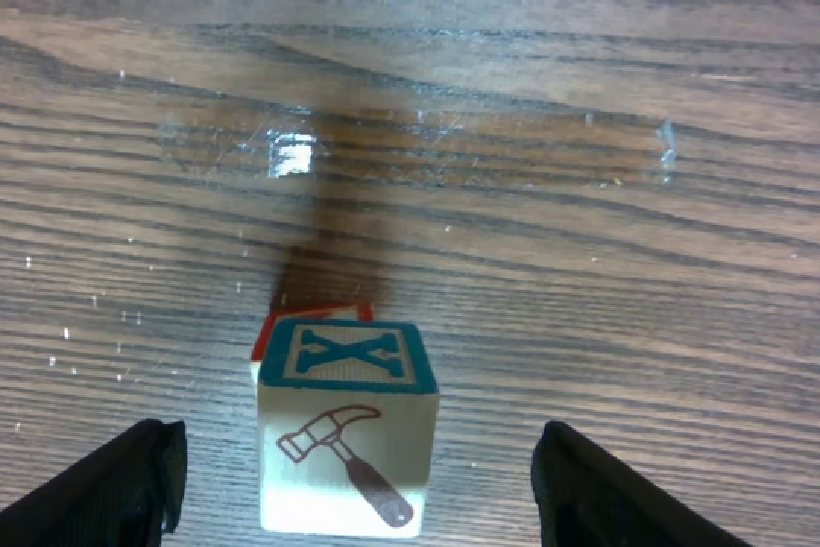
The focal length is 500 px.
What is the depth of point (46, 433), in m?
0.155
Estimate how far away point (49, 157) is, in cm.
12.8
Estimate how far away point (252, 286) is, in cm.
13.8
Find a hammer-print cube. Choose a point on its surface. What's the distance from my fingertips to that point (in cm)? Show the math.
Where the fingertips would meet: at (336, 449), depth ≈ 9.5 cm
Hammer-print cube: at (348, 388), depth ≈ 8.3 cm
Ahead = object depth - fingertip depth = 8.3 - 9.5 = -1.2 cm
Right of the fingertips ≈ 0.2 cm
Down from the fingertips ≈ -1.5 cm
Distance = sqrt(ahead^2 + right^2 + down^2) = sqrt((-1.2)^2 + 0.2^2 + (-1.5)^2) = 1.9 cm
